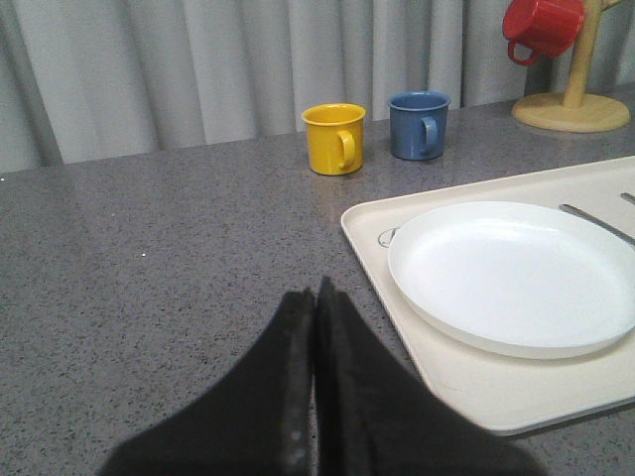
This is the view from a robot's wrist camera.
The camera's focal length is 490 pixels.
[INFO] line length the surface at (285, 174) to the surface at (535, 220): 29.9 centimetres.
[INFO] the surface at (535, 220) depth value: 44.4 centimetres.
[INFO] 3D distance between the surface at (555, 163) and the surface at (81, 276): 52.8 centimetres.
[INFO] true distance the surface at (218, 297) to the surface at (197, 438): 34.9 centimetres.
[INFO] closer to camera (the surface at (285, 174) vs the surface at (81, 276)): The surface at (81, 276).
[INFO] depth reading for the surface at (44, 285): 43.5 centimetres.
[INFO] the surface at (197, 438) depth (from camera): 6.1 centimetres.
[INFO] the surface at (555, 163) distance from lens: 58.3 centimetres.
